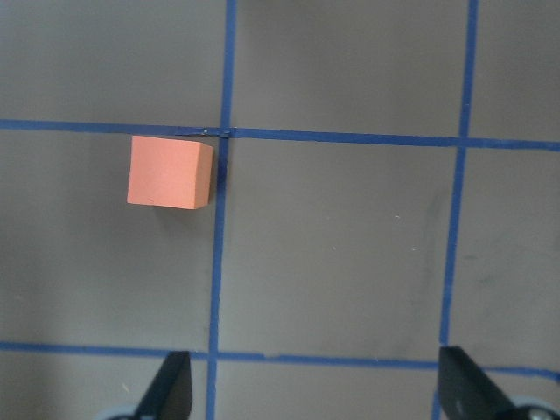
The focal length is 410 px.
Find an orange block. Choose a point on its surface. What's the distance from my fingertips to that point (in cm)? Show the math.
Where the fingertips would meet: pixel (312, 357), depth ≈ 16.0 cm
Orange block: pixel (170, 170), depth ≈ 35.9 cm
Forward = object depth − fingertip depth = 35.9 − 16.0 = 19.9 cm
Right of the fingertips ≈ -11.0 cm
Down from the fingertips ≈ -9.4 cm
Straight-line distance = √(forward² + right² + down²) = √(19.9² + (-11.0)² + (-9.4)²) = 24.6 cm
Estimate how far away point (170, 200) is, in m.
0.362
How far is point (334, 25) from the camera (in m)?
0.406
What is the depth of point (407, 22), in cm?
40.5
